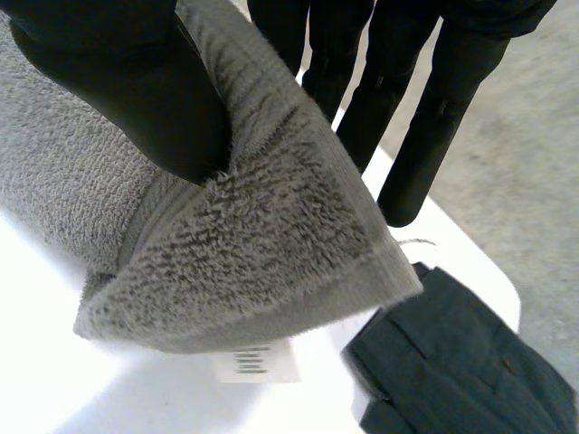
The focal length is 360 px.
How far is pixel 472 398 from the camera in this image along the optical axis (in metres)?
0.31

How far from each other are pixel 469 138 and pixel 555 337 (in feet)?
1.33

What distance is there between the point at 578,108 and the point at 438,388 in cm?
46.2

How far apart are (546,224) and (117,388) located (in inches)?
25.80

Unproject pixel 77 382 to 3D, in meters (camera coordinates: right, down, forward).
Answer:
(-0.138, 0.112, 0.233)

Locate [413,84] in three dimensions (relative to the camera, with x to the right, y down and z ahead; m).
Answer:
(0.220, -0.224, 0.613)

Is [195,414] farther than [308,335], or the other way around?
[308,335]

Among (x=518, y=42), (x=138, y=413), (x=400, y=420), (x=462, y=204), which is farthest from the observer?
(x=462, y=204)

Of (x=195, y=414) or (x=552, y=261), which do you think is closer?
(x=195, y=414)

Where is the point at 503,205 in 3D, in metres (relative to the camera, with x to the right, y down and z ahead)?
(0.376, -0.014, 0.613)

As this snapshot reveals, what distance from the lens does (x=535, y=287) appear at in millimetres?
637

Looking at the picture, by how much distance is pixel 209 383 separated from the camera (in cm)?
27.1

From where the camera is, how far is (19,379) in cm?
22.1

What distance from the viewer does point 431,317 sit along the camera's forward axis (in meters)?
0.36

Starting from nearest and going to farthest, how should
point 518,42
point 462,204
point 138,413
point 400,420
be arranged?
point 138,413
point 400,420
point 518,42
point 462,204

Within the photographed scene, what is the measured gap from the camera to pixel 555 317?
2.092 ft

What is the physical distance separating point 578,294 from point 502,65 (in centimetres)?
40.5

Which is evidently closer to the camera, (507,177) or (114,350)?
(114,350)

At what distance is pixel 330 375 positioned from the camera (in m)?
0.33

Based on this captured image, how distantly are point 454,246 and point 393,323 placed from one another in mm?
340

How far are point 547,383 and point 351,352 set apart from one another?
0.670 ft

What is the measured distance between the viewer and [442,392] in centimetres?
30.5

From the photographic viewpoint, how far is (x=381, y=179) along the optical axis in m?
0.61
